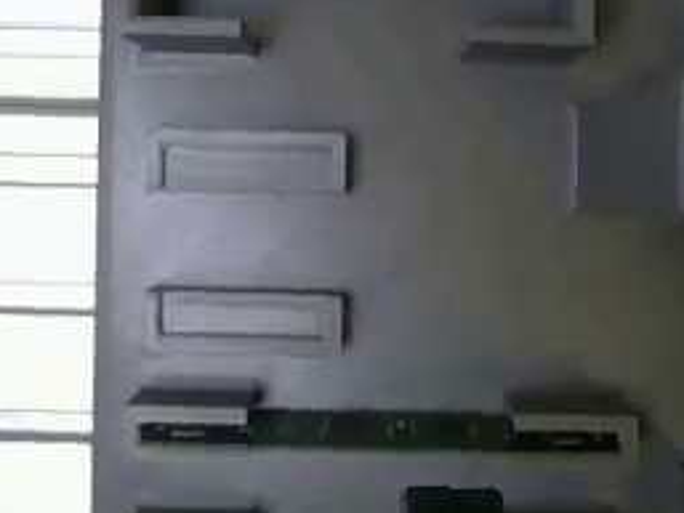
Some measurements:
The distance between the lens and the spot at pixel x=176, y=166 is 30.8 centimeters.
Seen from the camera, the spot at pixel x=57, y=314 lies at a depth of 32.8 centimeters.
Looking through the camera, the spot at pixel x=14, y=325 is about 32.8 centimeters away.
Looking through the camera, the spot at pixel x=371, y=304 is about 31.6 centimeters away.
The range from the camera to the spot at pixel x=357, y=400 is 31.9 centimeters.
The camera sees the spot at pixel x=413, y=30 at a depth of 31.0 centimeters.
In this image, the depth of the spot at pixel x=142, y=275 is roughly 31.8 centimeters.
